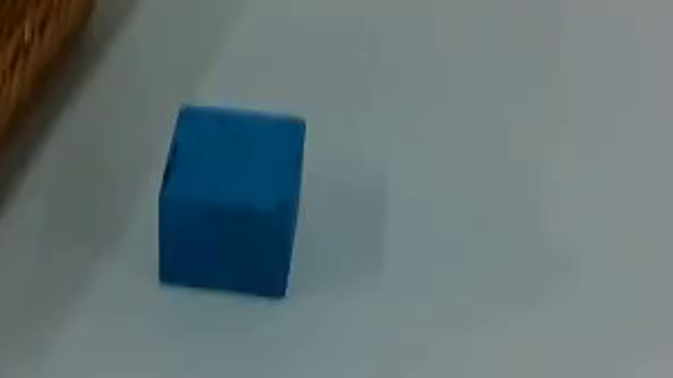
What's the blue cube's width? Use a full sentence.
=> To grasp the blue cube, the gripper must open about 4.9 centimeters.
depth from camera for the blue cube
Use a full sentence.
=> The depth at the blue cube is 49.3 centimeters.
